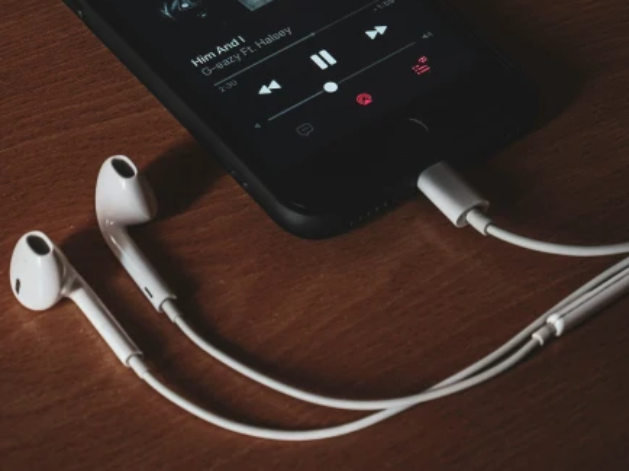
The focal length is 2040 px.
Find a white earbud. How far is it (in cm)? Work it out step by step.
Pixel: (123, 213)
Endpoints: (110, 158), (157, 310)
Size in pixels = √((157 - 110)² + (310 - 158)²) = 159 px
True size ≈ 3.2 cm
Distance from the camera = focal length × true size / size in pixels = 2040 × 3.2 / 159 = 41.1 cm
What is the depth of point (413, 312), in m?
0.402
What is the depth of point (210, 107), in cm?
42.3
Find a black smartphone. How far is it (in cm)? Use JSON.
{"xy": [252, 9], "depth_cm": 44.2}
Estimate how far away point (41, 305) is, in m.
0.404
